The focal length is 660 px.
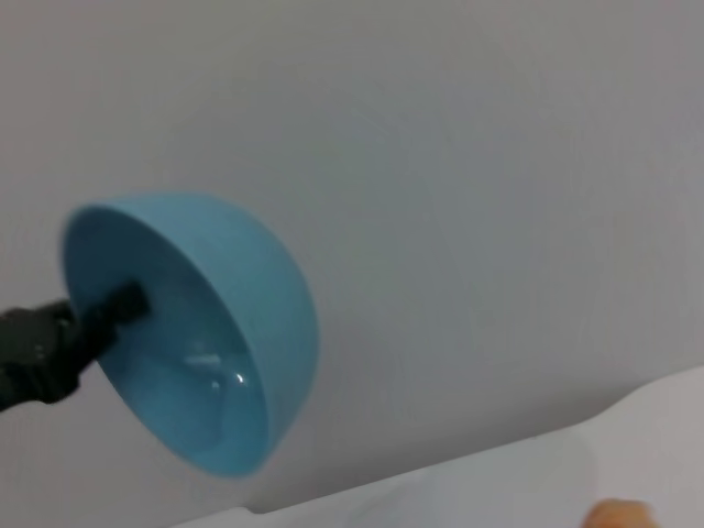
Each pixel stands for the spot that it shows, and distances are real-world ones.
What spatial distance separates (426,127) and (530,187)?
2.98 inches

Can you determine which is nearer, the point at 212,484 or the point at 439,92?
the point at 439,92

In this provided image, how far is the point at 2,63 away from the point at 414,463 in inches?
17.81

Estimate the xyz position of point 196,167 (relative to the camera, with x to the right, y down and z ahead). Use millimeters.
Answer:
(-121, -72, 494)

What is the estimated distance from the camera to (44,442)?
696mm

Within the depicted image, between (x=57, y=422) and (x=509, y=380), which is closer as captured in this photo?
(x=509, y=380)

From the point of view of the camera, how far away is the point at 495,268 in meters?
0.451

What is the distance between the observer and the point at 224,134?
0.472m

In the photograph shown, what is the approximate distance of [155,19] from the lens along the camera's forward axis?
1.486ft

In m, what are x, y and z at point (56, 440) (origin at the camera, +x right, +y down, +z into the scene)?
(-0.310, 0.179, 0.688)

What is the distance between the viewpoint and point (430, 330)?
1.607 ft

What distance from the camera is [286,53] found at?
42.9 cm

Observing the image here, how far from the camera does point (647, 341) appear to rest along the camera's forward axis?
1.465 feet

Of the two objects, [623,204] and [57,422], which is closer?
[623,204]

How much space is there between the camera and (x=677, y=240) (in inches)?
16.12

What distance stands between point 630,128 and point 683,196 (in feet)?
0.173

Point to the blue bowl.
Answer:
(204, 350)

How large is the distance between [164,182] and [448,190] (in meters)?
0.220
